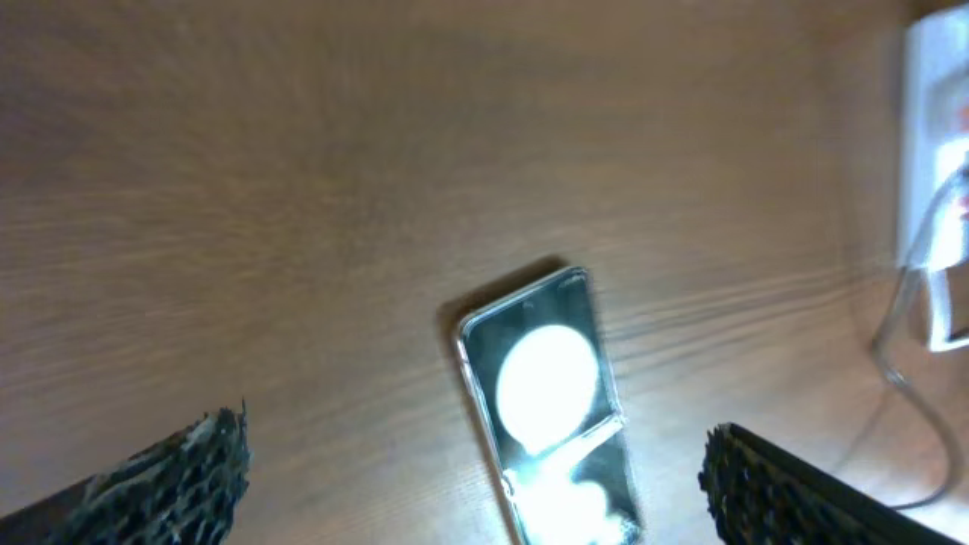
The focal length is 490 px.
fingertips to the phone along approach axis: 11.0 centimeters
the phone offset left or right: 2.4 centimeters to the right
